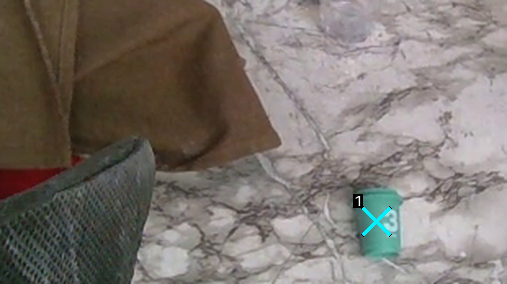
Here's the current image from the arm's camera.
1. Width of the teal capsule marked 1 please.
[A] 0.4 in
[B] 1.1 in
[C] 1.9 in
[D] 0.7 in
[B] 1.1 in
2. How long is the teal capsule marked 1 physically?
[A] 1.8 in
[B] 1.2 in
[A] 1.8 in
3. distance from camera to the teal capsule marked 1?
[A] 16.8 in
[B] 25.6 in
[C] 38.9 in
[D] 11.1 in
[A] 16.8 in
